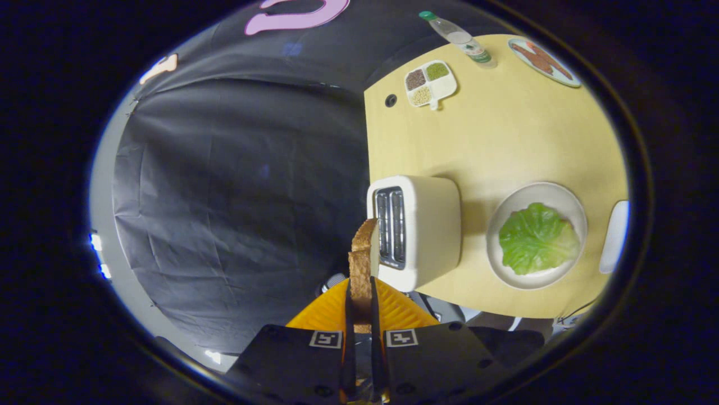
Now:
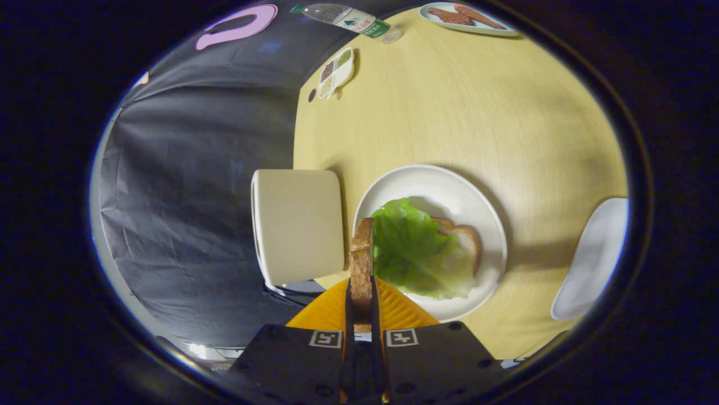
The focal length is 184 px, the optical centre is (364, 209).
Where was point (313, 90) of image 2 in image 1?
[391, 95]
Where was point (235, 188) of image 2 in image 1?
[293, 193]
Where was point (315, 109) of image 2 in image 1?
[405, 116]
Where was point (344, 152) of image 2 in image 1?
[459, 162]
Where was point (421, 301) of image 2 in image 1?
[533, 280]
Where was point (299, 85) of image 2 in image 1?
[362, 87]
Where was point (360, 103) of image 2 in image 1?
[472, 121]
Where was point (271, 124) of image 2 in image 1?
[333, 126]
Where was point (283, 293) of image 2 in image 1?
hidden
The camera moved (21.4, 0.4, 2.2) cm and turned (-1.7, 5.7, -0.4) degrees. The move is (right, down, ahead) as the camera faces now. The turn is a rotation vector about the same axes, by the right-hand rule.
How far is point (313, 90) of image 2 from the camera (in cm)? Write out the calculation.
Same point in image 1: (391, 95)
Lens distortion: too large to triangulate
Estimated depth: about 47.4 cm
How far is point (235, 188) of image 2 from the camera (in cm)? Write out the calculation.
Same point in image 1: (293, 193)
Lens distortion: too large to triangulate
Estimated depth: about 66.1 cm
